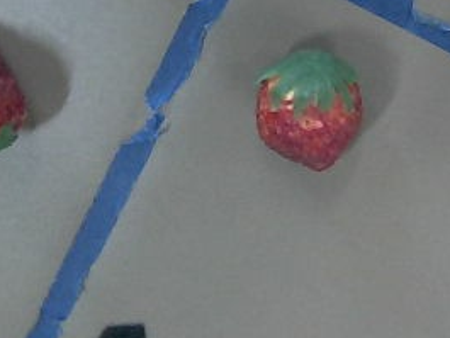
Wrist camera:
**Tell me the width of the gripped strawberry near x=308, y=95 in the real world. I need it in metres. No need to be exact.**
0.03

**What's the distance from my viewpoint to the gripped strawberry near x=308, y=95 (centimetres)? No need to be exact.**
21

